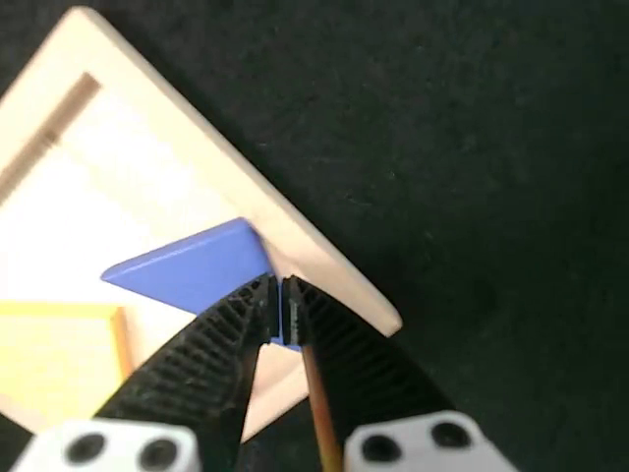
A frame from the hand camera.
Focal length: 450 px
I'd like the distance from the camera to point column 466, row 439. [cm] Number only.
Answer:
7.6
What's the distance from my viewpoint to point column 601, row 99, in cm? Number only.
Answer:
12.1
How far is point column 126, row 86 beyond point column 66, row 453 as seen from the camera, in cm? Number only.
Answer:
4.7
